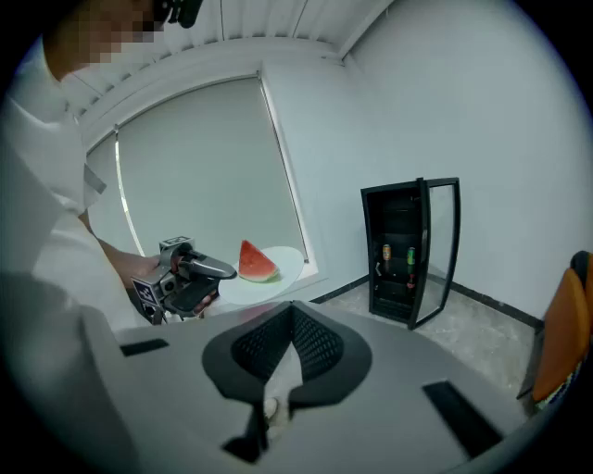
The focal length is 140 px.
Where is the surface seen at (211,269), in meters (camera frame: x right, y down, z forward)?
(-0.143, 0.058, 0.212)

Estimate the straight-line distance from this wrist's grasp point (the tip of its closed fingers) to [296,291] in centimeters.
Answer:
125.8

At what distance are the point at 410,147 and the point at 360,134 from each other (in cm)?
52.4

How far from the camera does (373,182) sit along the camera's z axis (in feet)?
4.404

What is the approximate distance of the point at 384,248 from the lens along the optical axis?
1045 millimetres

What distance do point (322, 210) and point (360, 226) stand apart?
478 millimetres

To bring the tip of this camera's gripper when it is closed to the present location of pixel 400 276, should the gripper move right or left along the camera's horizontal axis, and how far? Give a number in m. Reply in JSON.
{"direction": "right", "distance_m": 0.859}

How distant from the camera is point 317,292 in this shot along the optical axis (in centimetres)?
134.6

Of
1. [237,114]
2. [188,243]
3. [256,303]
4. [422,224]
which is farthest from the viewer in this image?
[237,114]

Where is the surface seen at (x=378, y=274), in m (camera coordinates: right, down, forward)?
(0.647, 0.309, 0.997)

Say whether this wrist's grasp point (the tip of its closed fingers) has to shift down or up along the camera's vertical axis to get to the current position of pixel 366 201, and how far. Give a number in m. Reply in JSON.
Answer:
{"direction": "up", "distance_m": 0.282}

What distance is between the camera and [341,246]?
4.451ft

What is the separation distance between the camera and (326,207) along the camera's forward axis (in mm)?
1244

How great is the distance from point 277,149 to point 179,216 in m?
1.072

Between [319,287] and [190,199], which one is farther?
[319,287]

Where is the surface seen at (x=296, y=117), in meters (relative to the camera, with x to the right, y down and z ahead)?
(-0.006, -1.066, 1.037)

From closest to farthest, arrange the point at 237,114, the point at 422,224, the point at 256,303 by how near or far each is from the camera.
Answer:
the point at 256,303 → the point at 422,224 → the point at 237,114

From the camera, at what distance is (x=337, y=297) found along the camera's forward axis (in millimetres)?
1414

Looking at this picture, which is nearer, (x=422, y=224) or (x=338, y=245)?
(x=422, y=224)

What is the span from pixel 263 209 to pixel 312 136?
80.5cm

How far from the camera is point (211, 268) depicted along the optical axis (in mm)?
212

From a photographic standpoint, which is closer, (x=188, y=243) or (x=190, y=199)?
(x=188, y=243)

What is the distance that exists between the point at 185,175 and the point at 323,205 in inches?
49.90

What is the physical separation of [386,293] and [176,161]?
2.161 meters

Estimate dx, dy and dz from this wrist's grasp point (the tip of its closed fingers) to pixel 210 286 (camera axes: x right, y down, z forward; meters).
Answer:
(-0.143, 0.036, 0.108)

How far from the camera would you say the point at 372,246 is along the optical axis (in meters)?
0.937

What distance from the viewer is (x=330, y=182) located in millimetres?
1216
